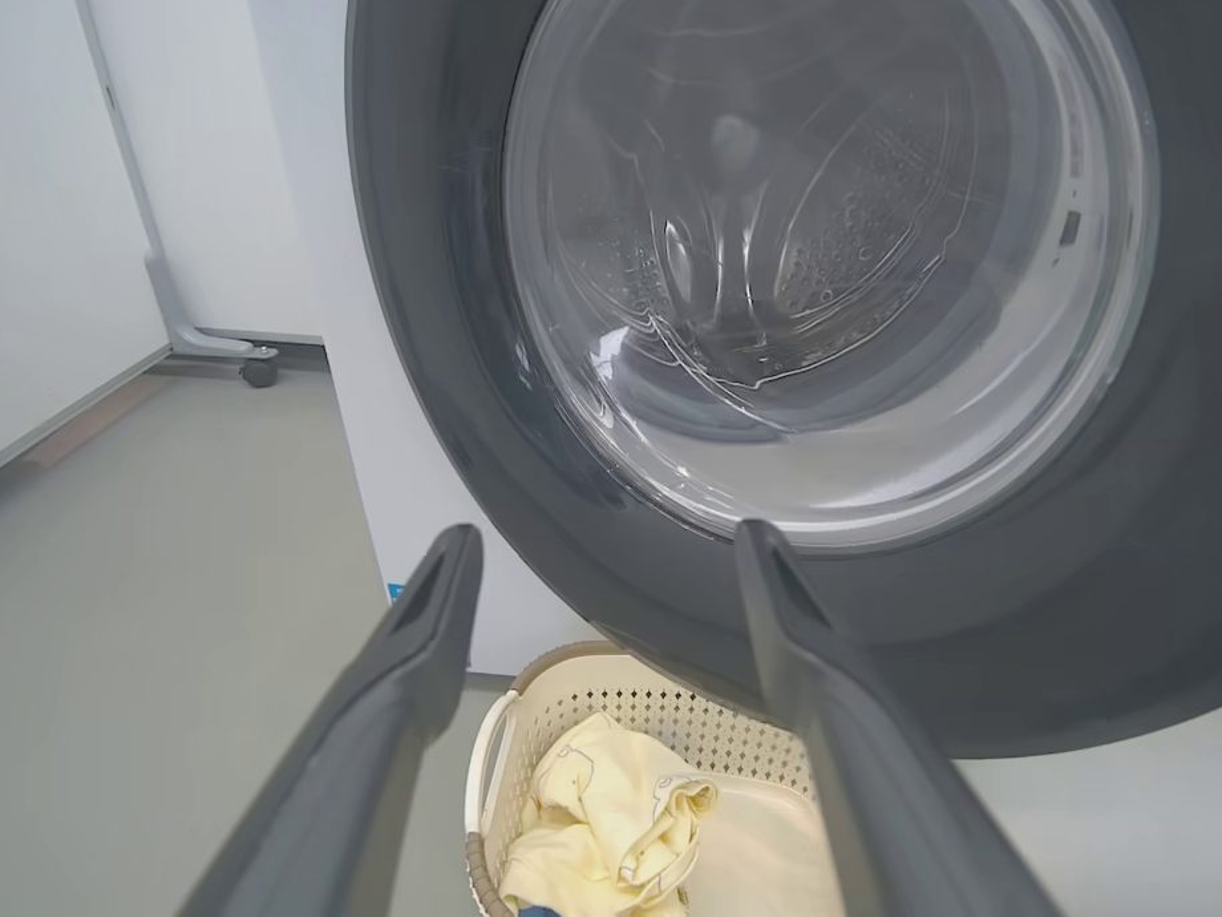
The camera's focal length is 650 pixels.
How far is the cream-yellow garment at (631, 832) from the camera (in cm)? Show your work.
Real span ≈ 12.8 cm
Opposite edges: (527, 803), (697, 850)
Span in pixels = √((697 - 527)² + (850 - 803)²) = 176 px
Depth = focal length × real span / span in pixels = 650 × 12.8 / 176 = 47.3 cm
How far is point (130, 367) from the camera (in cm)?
113.0
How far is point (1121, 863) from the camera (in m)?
0.529
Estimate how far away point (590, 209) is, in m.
0.434
